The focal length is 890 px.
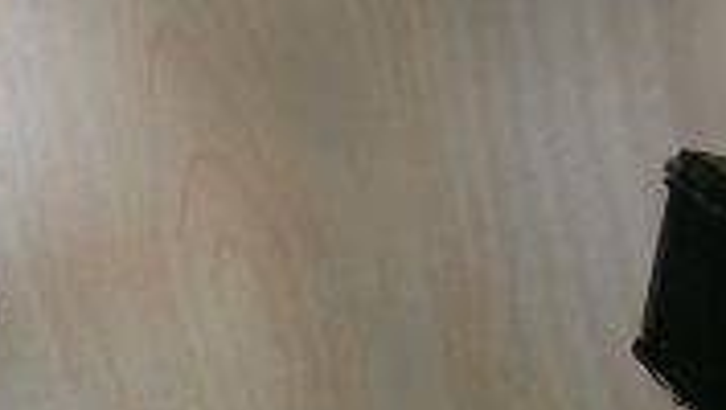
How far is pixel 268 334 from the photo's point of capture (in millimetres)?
214

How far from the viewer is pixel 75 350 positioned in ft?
0.673

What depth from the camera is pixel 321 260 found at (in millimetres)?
212

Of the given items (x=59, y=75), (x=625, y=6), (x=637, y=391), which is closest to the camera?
(x=59, y=75)

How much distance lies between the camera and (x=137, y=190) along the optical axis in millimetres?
198

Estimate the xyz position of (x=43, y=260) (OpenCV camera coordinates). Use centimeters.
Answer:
(-7.4, 1.3, 19.8)

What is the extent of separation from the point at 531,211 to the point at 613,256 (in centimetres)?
2.4

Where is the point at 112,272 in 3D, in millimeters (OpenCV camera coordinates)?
(-58, 16, 202)

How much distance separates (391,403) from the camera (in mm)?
226

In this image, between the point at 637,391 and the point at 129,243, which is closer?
the point at 129,243

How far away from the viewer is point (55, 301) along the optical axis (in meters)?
0.201

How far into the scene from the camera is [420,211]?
21.3 centimetres

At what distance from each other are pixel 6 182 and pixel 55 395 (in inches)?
2.11

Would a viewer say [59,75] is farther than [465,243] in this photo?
No

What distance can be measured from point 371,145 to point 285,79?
0.025 meters

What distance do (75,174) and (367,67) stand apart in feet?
0.229

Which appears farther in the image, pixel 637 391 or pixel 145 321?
pixel 637 391

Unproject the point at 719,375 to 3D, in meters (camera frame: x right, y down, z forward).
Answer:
(0.035, 0.017, 0.095)

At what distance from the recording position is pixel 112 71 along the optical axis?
190 mm

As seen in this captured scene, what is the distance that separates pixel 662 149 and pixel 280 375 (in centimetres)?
10.5

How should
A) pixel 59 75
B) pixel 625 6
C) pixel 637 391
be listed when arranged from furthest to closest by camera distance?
pixel 637 391 → pixel 625 6 → pixel 59 75

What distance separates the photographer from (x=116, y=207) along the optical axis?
198 mm

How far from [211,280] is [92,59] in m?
0.058
